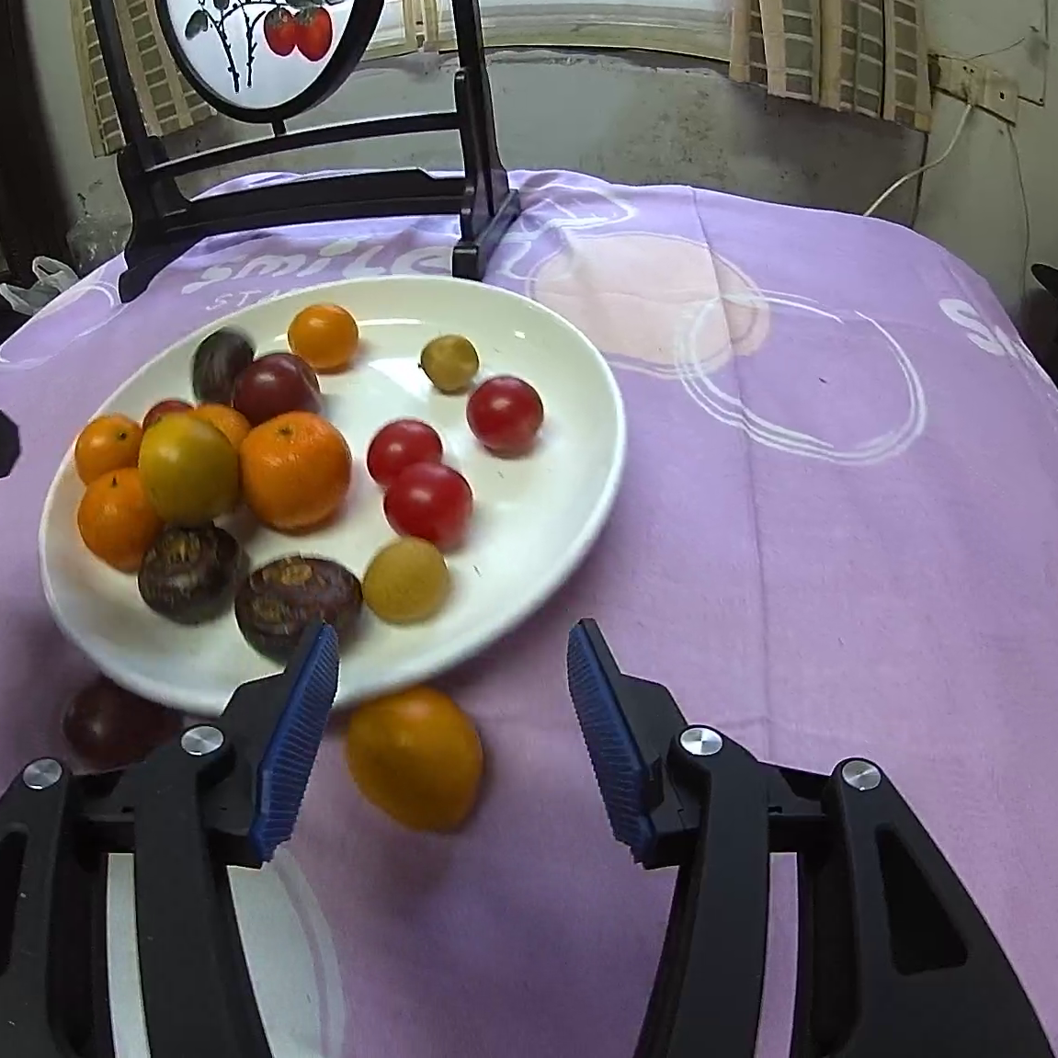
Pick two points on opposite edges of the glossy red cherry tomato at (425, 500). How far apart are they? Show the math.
Actual size: about 2.9 cm
Edge pixels: (390, 486), (469, 517)
Size in pixels = sqrt((469 - 390)^2 + (517 - 486)^2) = 85 px
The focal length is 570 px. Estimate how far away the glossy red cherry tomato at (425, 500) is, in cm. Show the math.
Distance from the camera = focal length * actual size / size in pixels = 570 * 2.9 / 85 = 19.4 cm
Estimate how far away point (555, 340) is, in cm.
25.5
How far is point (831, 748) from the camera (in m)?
0.135
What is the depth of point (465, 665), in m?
0.179
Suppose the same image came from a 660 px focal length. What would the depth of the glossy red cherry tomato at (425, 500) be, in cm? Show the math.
Distance from the camera = focal length * actual size / size in pixels = 660 * 2.9 / 85 = 22.5 cm
